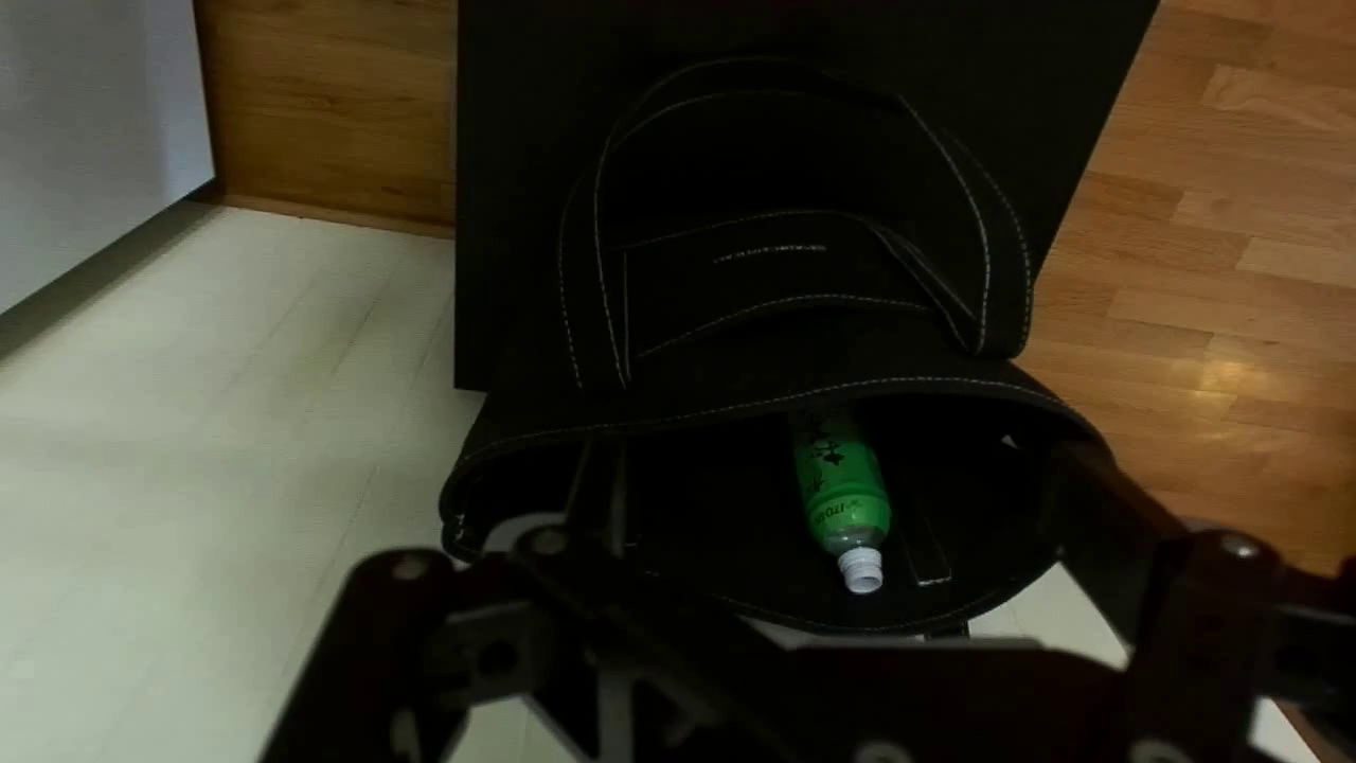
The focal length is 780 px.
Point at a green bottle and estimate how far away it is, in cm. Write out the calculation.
Pixel: (843, 488)
Edge pixels: (804, 510), (885, 490)
Apparent size = √((885 - 804)² + (510 - 490)²) = 83 px
True size ≈ 6.5 cm
Distance = focal length · true size / apparent size = 780 · 6.5 / 83 = 61.1 cm
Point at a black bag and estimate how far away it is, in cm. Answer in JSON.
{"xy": [764, 354], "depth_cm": 48.6}
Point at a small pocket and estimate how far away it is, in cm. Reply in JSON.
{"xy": [783, 277], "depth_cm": 54.2}
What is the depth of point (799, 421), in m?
0.663
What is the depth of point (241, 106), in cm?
109.9
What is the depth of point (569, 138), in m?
0.668
